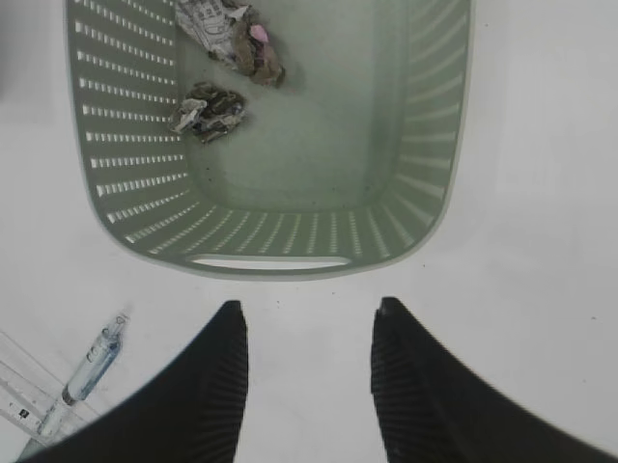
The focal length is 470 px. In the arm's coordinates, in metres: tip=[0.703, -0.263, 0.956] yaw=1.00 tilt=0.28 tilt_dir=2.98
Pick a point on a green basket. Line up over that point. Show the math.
Green basket: pixel (331, 183)
Spot straight below the gripper: (330, 215)
Error right in the picture ≈ 0.000 m
Error up in the picture ≈ 0.015 m
Picture right, in the arm's axes = (cos(yaw), sin(yaw)) = (cos(1.00), sin(1.00)) = (0.540, 0.841)
Picture up, in the arm's axes = (-sin(yaw), cos(yaw)) = (-0.841, 0.540)
Move = error right × picture right + error up × picture up = 0.000 × (0.540, 0.841) + 0.015 × (-0.841, 0.540) = (-0.013, 0.008) m
Target = tip + move = (0.703, -0.263) + (-0.013, 0.008) = (0.690, -0.255) m
Distance to move = √((-0.013)² + 0.008²) = 0.015 m
Lined up already (within 0.02 m)? 0.015 < 0.02, so yes
